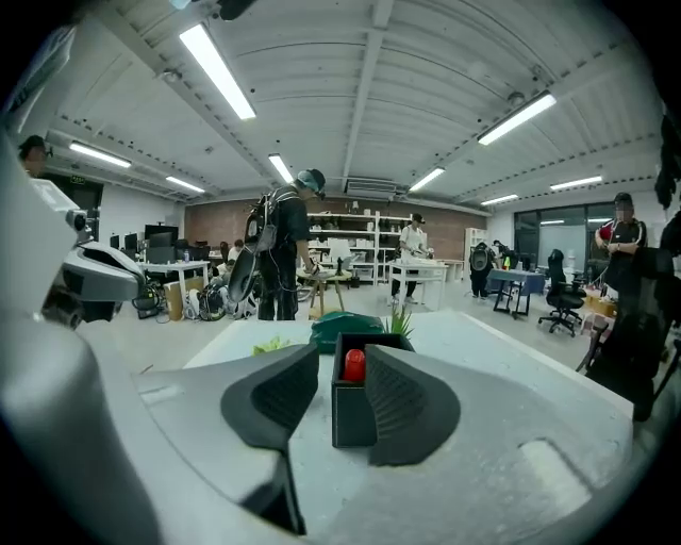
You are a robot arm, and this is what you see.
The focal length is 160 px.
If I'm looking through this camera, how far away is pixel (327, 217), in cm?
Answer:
413.6 centimeters
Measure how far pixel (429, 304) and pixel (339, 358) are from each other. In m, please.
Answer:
3.009 meters
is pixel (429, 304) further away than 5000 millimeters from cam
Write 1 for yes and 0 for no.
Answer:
0
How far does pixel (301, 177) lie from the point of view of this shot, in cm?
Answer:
118.7 centimeters
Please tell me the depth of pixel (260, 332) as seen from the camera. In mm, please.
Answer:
388 millimeters
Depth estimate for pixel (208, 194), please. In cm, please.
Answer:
402.0 centimeters
